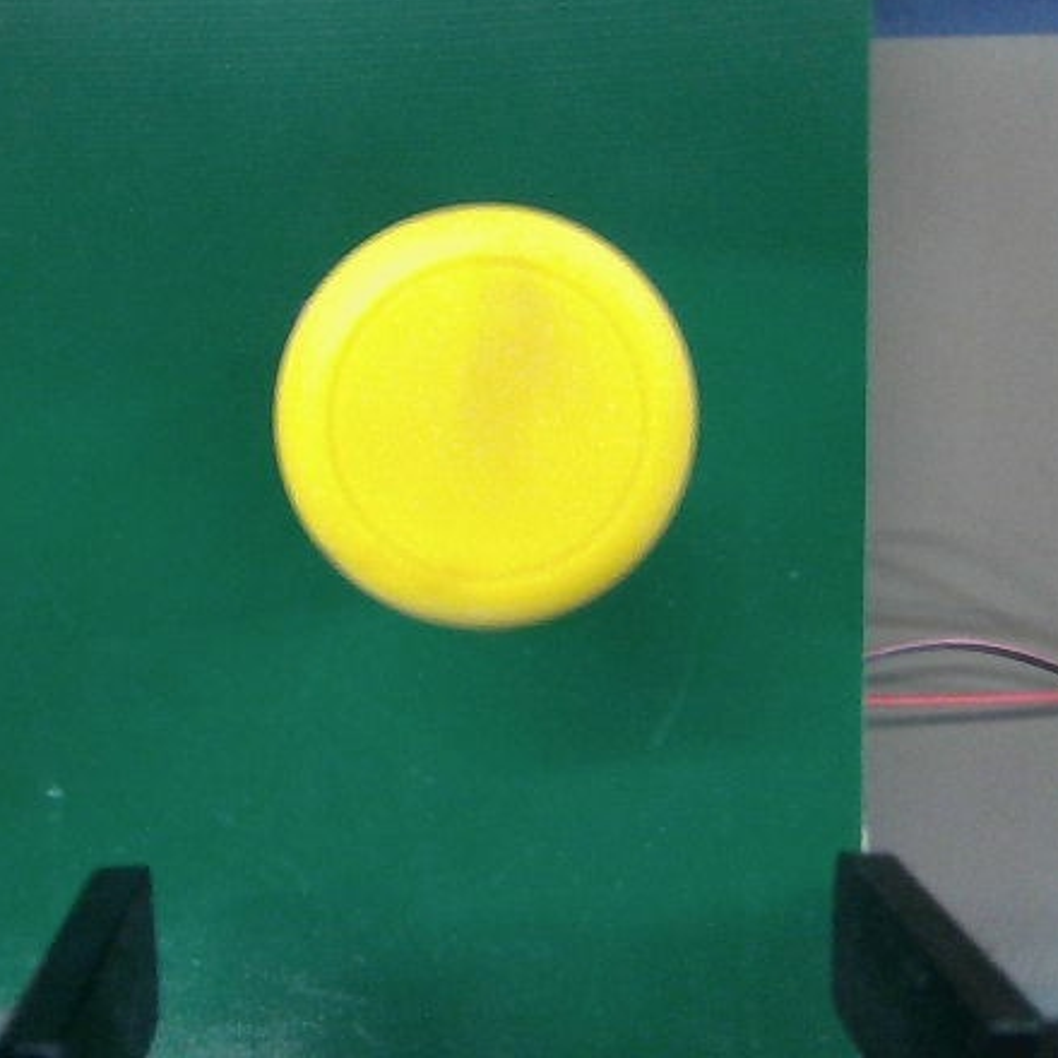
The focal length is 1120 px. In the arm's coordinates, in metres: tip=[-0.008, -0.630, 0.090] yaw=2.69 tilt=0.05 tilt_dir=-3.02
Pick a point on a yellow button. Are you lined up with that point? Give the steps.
Yellow button: pixel (486, 395)
Spot straight below the gripper: (471, 823)
Error right in the image ~ -0.001 m
Error up in the image ~ 0.070 m
Image right, in the arm's axes = (cos(yaw), sin(yaw)) = (cos(2.69), sin(2.69)) = (-0.900, 0.436)
Image up, in the arm's axes = (-sin(yaw), cos(yaw)) = (-0.436, -0.900)
Move = error right * image right + error up * image up = -0.001 * (-0.900, 0.436) + 0.070 * (-0.436, -0.900) = (-0.030, -0.063) m
New position = tip + move = (-0.008, -0.630) + (-0.030, -0.063) = (-0.038, -0.693) m
Length of the move = sqrt((-0.030)**2 + (-0.063)**2) = 0.070 m
Lined up (within 0.02 m)? 0.070 >= 0.02, so no
